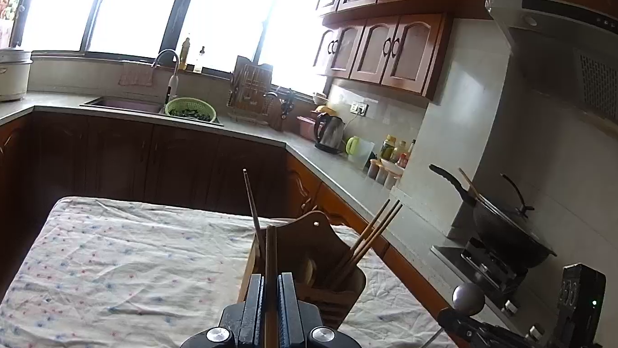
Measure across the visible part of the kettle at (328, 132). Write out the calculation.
Physical span ≈ 17.3 cm
Endpoints: (314, 130), (342, 134)
Span in pixels = √((342 - 314)² + (134 - 130)²) = 28 px
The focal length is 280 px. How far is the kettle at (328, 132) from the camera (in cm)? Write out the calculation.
Distance = focal length × physical span / span in pixels = 280 × 17.3 / 28 = 173.0 cm
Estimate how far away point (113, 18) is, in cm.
146.4
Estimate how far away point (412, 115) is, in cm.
133.3
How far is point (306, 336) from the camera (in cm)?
8.2
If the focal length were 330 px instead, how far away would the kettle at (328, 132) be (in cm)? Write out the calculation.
Distance = focal length × physical span / span in pixels = 330 × 17.3 / 28 = 203.9 cm
